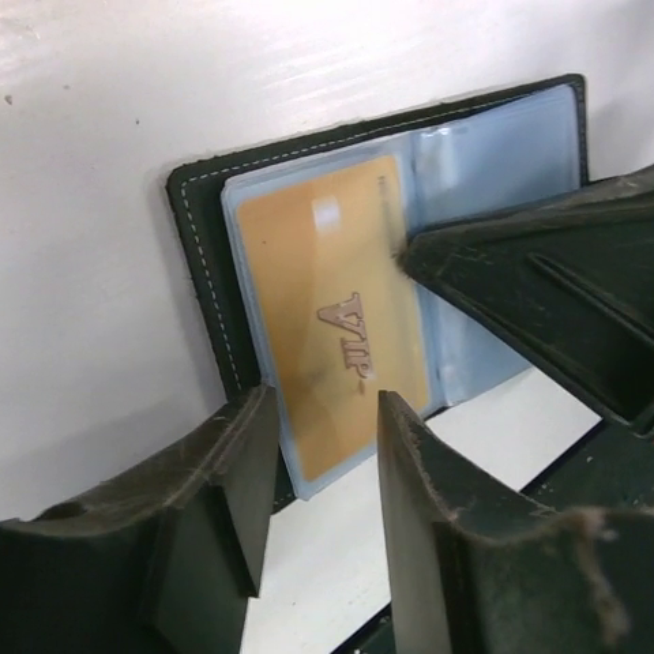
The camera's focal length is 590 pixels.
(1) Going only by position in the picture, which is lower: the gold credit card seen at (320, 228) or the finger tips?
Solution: the finger tips
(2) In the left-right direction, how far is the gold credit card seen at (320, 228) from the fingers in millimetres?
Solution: 2 millimetres left
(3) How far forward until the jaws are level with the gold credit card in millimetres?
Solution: 41 millimetres
